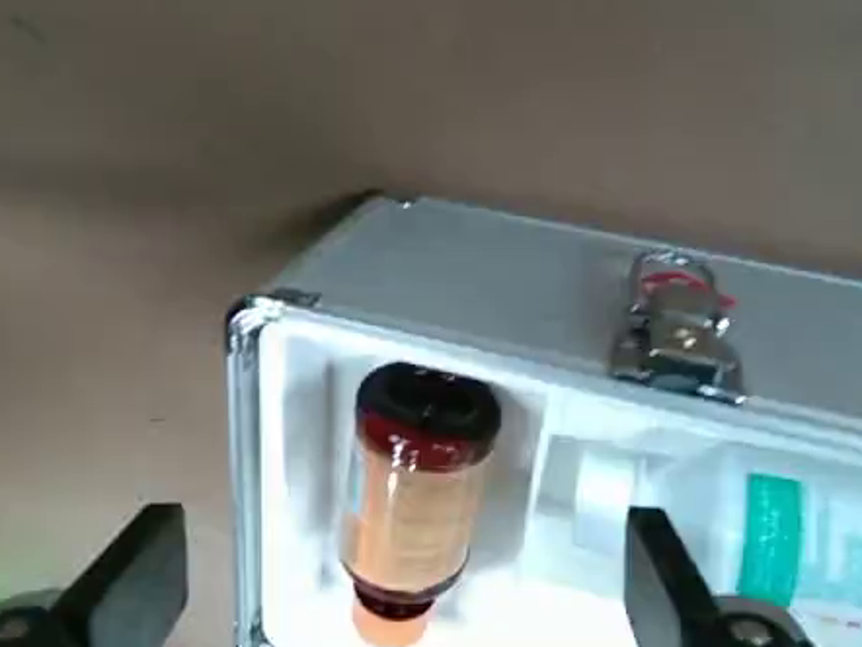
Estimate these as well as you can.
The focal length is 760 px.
Suppose the robot spins its wrist half a turn around the camera's viewing axis. Would the brown iodophor then appear left or right of the white peroxide?
Right

If the arm was aimed at the white peroxide but stopped at the brown iodophor, on which side of its target did it miss, left or right?
Left

